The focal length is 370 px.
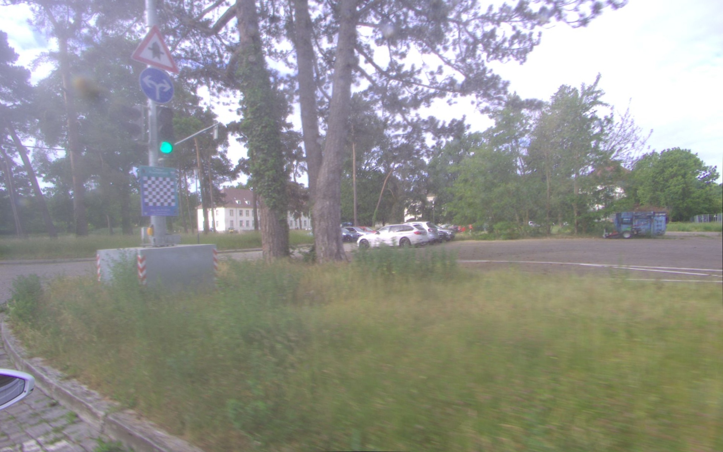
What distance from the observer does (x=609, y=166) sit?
74.0ft

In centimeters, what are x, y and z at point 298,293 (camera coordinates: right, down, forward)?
(-109, 101, 639)

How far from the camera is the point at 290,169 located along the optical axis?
31.3 feet

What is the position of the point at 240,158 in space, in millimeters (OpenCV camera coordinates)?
(-13053, -7682, 39885)

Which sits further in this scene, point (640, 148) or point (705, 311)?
point (640, 148)

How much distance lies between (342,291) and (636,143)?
2534cm

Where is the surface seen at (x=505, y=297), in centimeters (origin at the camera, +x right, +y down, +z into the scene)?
(210, 91, 543)

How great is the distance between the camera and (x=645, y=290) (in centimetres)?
576

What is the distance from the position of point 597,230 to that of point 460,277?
2397cm

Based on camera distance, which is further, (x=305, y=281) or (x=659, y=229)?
(x=659, y=229)

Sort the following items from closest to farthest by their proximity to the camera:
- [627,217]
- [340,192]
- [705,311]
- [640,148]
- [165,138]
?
[705,311] → [165,138] → [340,192] → [640,148] → [627,217]

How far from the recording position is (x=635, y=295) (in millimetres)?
5227

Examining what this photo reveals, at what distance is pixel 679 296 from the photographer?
17.6 feet

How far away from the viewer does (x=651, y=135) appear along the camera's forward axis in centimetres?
2264

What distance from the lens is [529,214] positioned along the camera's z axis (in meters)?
28.5

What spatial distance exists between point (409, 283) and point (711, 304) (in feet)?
13.5

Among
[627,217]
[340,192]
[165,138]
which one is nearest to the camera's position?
[165,138]

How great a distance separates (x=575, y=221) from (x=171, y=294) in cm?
2953

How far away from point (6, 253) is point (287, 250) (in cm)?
2176

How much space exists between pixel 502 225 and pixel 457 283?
66.8 feet

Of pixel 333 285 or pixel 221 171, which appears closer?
pixel 333 285

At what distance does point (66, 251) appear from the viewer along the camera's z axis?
852 inches

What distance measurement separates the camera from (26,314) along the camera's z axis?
4.90 m
